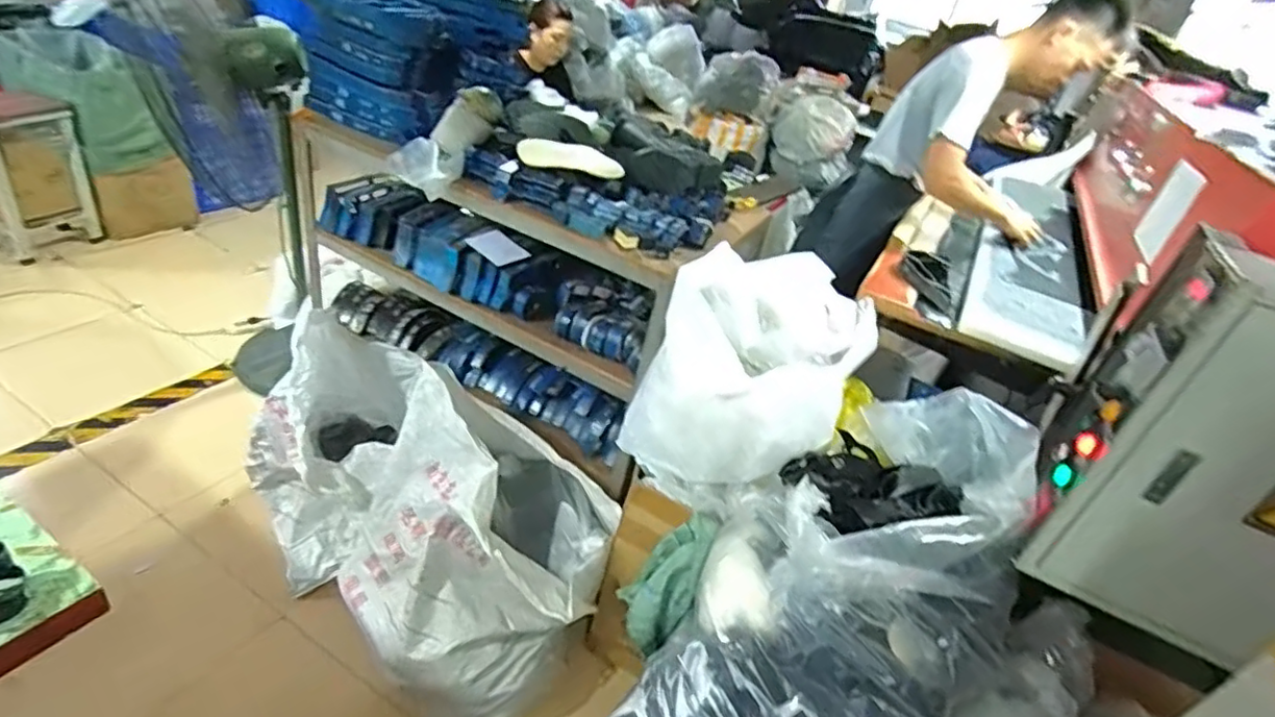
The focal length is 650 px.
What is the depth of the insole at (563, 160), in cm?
146.8
